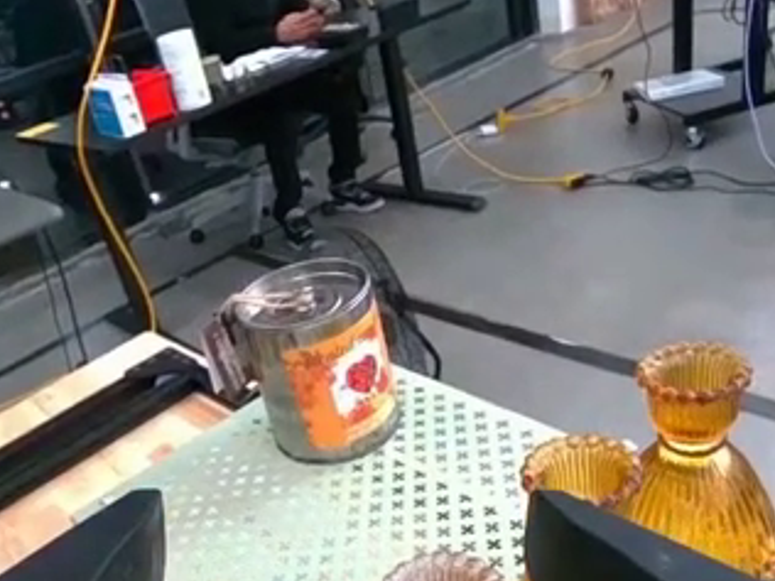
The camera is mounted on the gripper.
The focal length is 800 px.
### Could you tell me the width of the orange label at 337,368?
2.2 inches

